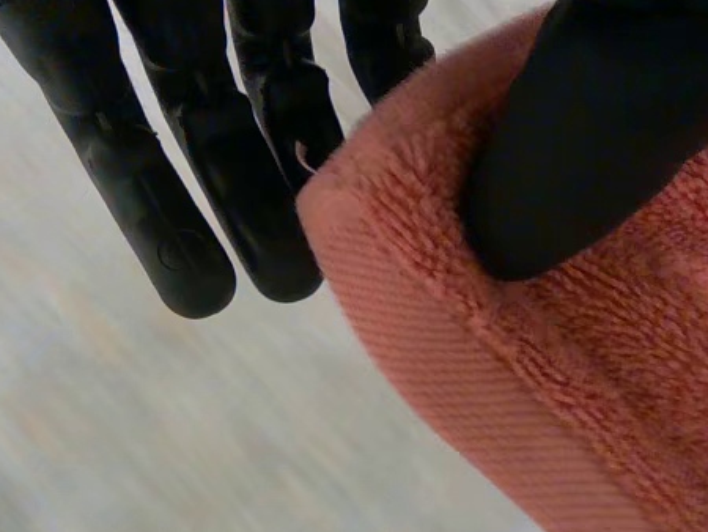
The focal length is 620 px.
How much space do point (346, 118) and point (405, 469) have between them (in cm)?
33.0

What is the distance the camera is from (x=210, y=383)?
0.537 m

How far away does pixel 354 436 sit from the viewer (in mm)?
547

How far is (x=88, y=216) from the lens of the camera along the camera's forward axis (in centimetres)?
54.4

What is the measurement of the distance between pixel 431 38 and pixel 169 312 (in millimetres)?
360

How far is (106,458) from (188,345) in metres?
0.117

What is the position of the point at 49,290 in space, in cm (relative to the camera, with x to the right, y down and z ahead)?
(-26.2, 2.1, 53.1)

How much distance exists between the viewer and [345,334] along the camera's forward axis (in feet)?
1.838

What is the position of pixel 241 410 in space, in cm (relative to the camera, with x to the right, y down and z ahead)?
(-9.9, 12.7, 53.7)

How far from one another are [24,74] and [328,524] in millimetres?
479

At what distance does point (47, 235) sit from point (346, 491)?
345mm

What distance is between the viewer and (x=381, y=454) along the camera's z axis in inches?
21.57

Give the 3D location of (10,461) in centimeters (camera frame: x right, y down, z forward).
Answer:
(-28.8, 16.4, 50.7)

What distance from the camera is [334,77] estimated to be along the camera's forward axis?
595mm

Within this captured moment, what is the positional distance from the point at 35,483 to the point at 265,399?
0.203 metres

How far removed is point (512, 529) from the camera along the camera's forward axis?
55.3 cm

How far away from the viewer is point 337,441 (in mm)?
545

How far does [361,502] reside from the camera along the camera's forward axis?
539 mm
